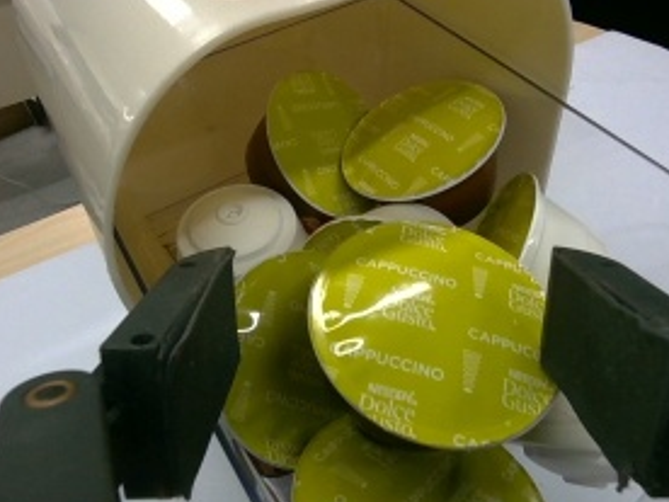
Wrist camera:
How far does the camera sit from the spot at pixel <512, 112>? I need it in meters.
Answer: Estimated at 0.158 m.
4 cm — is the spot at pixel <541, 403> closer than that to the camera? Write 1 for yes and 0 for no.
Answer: 0
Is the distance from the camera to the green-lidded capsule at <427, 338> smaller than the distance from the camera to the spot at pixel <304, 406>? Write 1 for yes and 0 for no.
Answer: 1
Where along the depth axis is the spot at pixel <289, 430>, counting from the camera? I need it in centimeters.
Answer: Its depth is about 11.9 cm.
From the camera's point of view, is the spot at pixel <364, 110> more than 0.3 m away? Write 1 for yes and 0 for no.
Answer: 0
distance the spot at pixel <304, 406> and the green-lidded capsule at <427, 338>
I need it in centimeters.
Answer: I'd say 4.6 cm.
